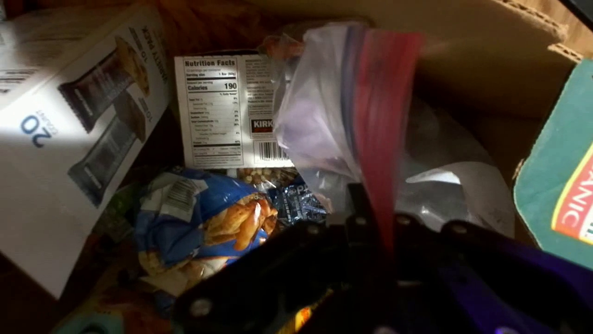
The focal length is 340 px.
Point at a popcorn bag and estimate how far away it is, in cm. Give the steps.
Location: (206, 216)
Endpoints: (138, 254), (249, 185)
Size in the image = sqrt((249 - 138)^2 + (254 - 185)^2) = 131 px
True size: about 12.0 cm
Distance from the camera = focal length * true size / size in the image = 340 * 12.0 / 131 = 31.1 cm
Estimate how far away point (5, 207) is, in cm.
16.8
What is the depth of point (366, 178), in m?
0.154
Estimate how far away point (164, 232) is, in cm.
31.2
